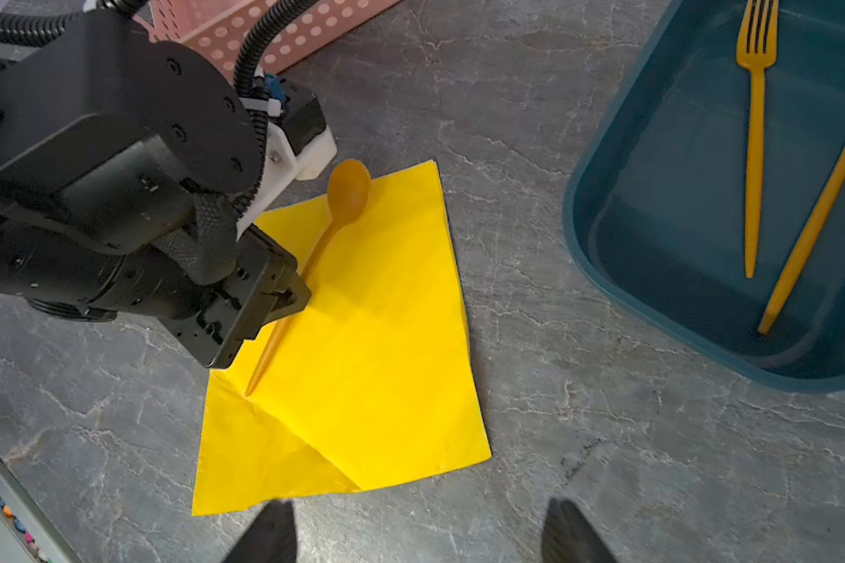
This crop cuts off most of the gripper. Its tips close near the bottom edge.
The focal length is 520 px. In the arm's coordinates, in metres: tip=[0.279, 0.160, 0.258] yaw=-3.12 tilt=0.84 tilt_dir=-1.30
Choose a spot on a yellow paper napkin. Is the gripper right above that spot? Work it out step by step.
Yellow paper napkin: pixel (358, 416)
Where the gripper would land: (519, 457)
Gap right in the picture ≈ -0.103 m
Gap up in the picture ≈ 0.024 m
Picture right, in the arm's axes = (cos(yaw), sin(yaw)) = (cos(-3.12), sin(-3.12)) = (-1.000, -0.022)
Picture up, in the arm's axes = (-sin(yaw), cos(yaw)) = (0.022, -1.000)
Move = gap right * picture right + gap up * picture up = -0.103 * (-1.000, -0.022) + 0.024 * (0.022, -1.000) = (0.104, -0.022) m
New position = tip + move = (0.279, 0.160) + (0.104, -0.022) = (0.383, 0.138) m
Distance to move = sqrt(0.104^2 + (-0.022)^2) = 0.106 m
Lined up (within 0.02 m)? 0.106 >= 0.02, so no
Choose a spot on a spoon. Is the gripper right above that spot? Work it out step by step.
Spoon: pixel (348, 189)
Where the gripper would land: (519, 457)
Gap right in the picture ≈ -0.111 m
Gap up in the picture ≈ 0.175 m
Picture right, in the arm's axes = (cos(yaw), sin(yaw)) = (cos(-3.12), sin(-3.12)) = (-1.000, -0.022)
Picture up, in the arm's axes = (-sin(yaw), cos(yaw)) = (0.022, -1.000)
Move = gap right * picture right + gap up * picture up = -0.111 * (-1.000, -0.022) + 0.175 * (0.022, -1.000) = (0.115, -0.173) m
New position = tip + move = (0.279, 0.160) + (0.115, -0.173) = (0.394, -0.013) m
Distance to move = sqrt(0.115^2 + (-0.173)^2) = 0.208 m
Lined up (within 0.02 m)? 0.208 >= 0.02, so no
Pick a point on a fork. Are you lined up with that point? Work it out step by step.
Fork: pixel (762, 8)
Where the gripper would land: (519, 457)
Gap right in the picture ≈ 0.181 m
Gap up in the picture ≈ 0.261 m
Picture right, in the arm's axes = (cos(yaw), sin(yaw)) = (cos(-3.12), sin(-3.12)) = (-1.000, -0.022)
Picture up, in the arm's axes = (-sin(yaw), cos(yaw)) = (0.022, -1.000)
Move = gap right * picture right + gap up * picture up = 0.181 * (-1.000, -0.022) + 0.261 * (0.022, -1.000) = (-0.175, -0.265) m
New position = tip + move = (0.279, 0.160) + (-0.175, -0.265) = (0.104, -0.105) m
Distance to move = sqrt((-0.175)^2 + (-0.265)^2) = 0.318 m
Lined up (within 0.02 m)? 0.318 >= 0.02, so no
